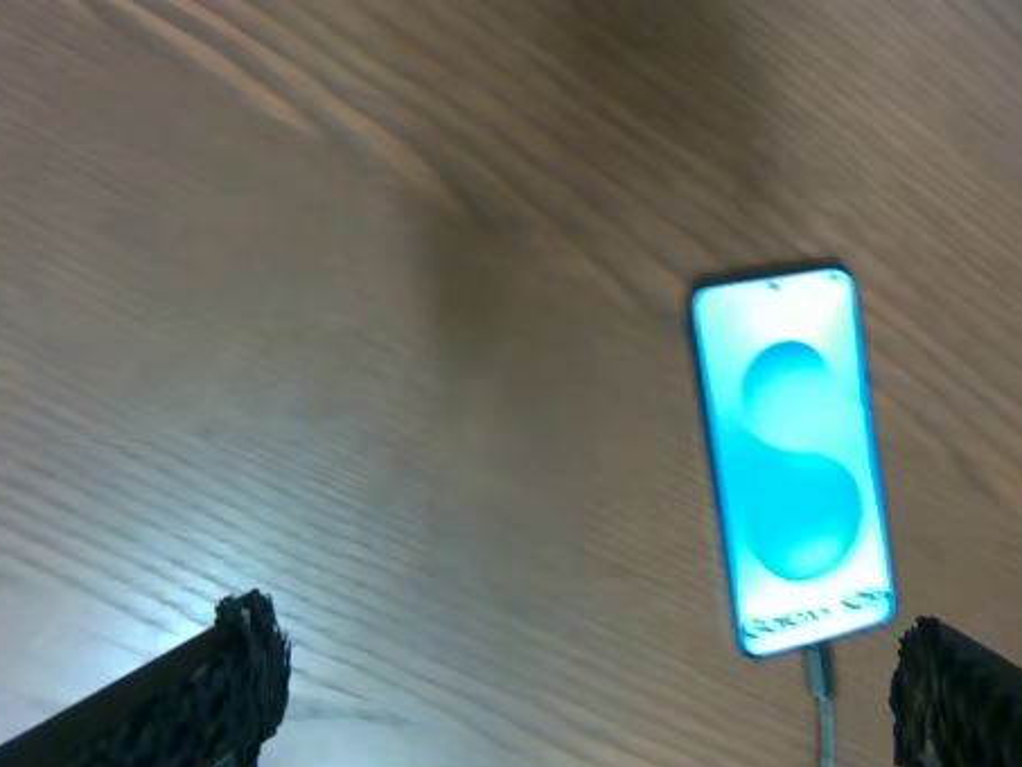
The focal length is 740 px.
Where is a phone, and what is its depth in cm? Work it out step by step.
Position in the image: (777, 330)
Endpoints: (768, 269), (821, 640)
Size in pixels = sqrt((821 - 768)^2 + (640 - 269)^2) = 375 px
True size ≈ 15.8 cm
Distance = focal length * true size / size in pixels = 740 * 15.8 / 375 = 31.2 cm
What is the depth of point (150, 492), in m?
0.251
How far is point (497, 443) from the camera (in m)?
0.281
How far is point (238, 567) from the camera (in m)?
0.259
